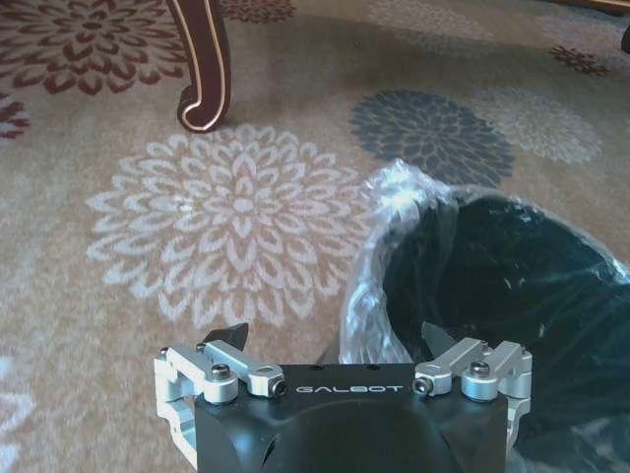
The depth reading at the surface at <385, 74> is 101.9 cm.
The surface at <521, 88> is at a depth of 110.6 cm.
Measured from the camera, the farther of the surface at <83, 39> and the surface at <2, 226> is the surface at <83, 39>.
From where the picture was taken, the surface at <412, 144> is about 82.9 cm away.
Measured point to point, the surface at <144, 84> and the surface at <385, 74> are 59.3 cm apart.
